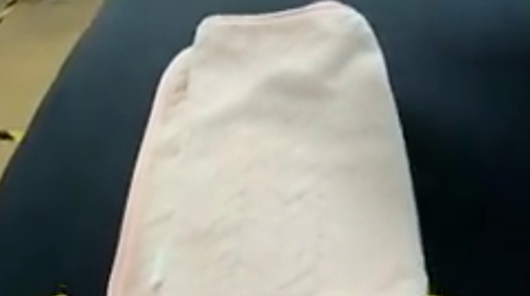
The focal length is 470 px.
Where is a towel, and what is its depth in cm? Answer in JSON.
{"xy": [279, 190], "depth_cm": 34.5}
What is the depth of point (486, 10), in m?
0.484
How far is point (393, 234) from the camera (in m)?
0.302
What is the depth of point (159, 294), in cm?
30.2
